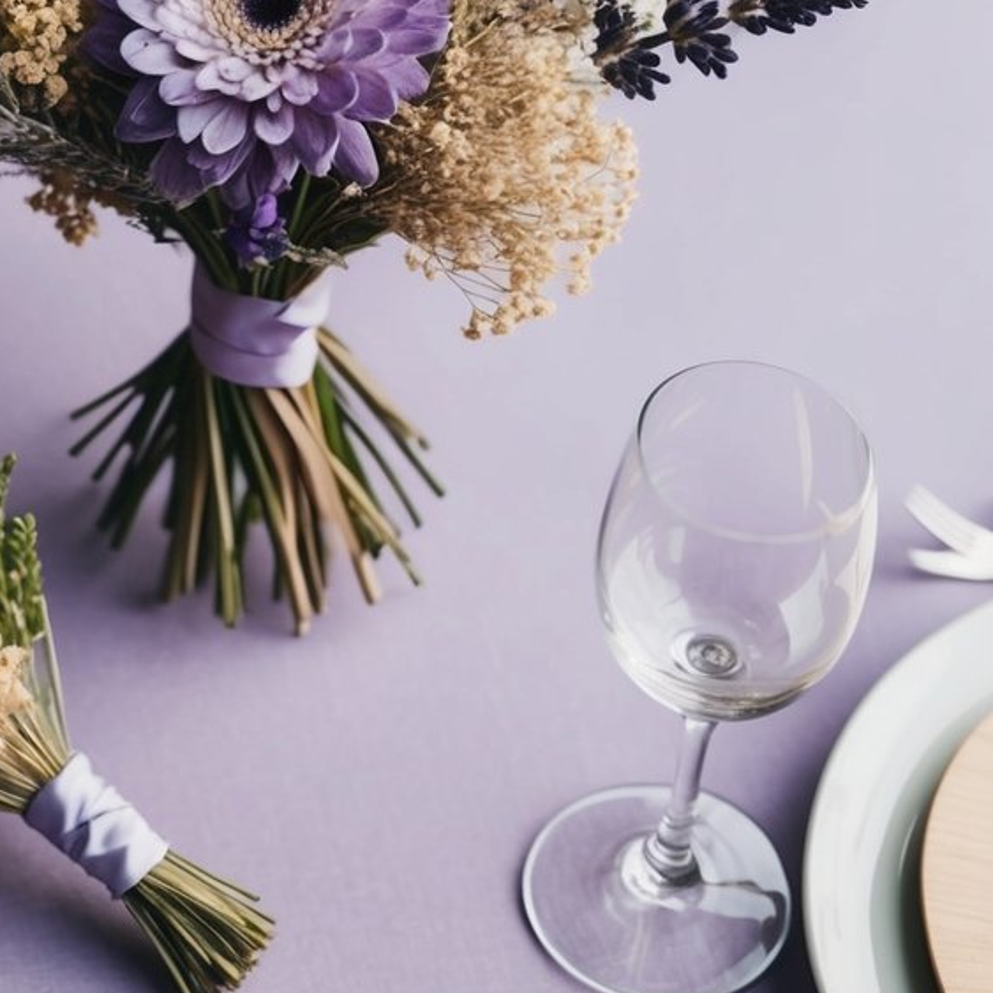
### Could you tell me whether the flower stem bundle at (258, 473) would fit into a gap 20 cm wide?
Yep

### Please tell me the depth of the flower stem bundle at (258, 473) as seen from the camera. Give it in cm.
About 108.5 cm

